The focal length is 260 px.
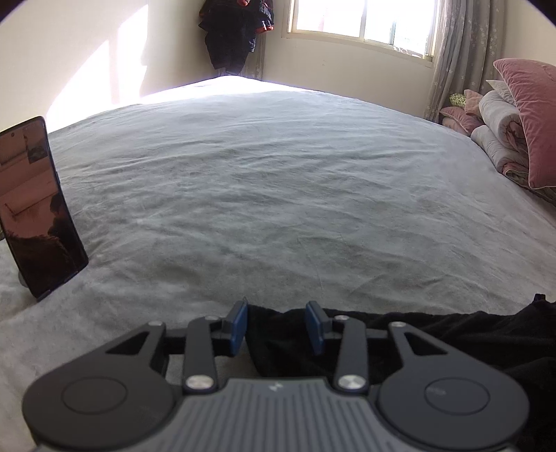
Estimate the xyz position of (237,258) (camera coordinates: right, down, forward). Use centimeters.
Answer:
(-3.5, 1.2, 23.2)

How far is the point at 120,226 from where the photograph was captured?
0.249 meters

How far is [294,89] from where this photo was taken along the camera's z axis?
3.961 ft

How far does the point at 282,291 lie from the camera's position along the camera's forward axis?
0.208 meters

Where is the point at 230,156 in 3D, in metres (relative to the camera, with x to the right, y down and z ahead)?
(-0.075, -0.144, 0.406)

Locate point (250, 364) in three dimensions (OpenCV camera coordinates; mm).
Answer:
(-17, 77, 156)

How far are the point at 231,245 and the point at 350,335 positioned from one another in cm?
17.3

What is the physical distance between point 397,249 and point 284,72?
2.479 m

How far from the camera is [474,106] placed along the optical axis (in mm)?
1148

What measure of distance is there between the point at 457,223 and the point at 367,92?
7.169ft

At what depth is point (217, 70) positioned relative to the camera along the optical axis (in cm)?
188.3

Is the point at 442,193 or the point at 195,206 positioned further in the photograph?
the point at 442,193

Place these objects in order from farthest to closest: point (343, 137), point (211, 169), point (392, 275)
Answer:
point (343, 137), point (211, 169), point (392, 275)

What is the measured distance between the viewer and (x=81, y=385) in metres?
0.046

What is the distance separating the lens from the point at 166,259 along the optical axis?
219 millimetres

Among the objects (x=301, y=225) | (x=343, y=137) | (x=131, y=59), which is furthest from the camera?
(x=131, y=59)

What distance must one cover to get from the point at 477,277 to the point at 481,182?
451mm

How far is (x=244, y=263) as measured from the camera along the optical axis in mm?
228

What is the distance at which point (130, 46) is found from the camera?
3.734 ft

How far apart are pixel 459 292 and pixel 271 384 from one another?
0.831 feet

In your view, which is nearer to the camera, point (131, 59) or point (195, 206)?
point (195, 206)

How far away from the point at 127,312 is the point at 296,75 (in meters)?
2.554

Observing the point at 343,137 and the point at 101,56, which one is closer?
the point at 343,137
